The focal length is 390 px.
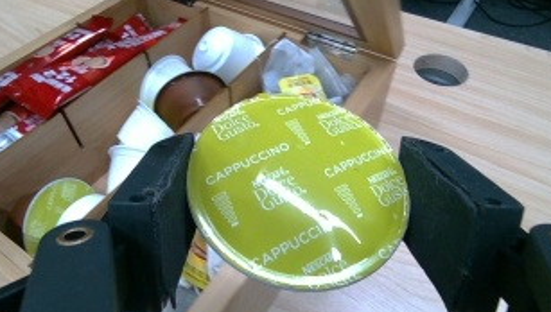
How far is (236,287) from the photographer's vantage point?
157 mm

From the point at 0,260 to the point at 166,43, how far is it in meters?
0.172

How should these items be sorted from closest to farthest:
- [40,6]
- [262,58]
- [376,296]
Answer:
[376,296], [262,58], [40,6]

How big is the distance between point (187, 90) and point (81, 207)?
95 millimetres

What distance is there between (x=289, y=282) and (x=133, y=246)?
28mm

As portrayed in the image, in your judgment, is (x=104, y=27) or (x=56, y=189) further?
(x=104, y=27)

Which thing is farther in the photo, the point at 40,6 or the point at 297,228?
the point at 40,6

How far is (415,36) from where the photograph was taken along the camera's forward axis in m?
0.406

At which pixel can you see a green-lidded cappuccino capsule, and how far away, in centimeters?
[298, 190], 7.9 centimeters

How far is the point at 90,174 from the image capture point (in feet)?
0.858

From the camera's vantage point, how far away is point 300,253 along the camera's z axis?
0.239ft

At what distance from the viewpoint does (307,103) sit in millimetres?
93

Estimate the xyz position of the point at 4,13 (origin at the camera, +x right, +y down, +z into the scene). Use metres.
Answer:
(-0.312, -0.165, 0.436)

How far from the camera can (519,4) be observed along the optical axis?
1.741 m

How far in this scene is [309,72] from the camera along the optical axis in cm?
27.1

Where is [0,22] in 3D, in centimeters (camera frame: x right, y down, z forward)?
(-30.7, -15.0, 42.3)

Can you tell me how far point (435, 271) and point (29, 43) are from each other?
0.295m

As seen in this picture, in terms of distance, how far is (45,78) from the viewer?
0.238 metres
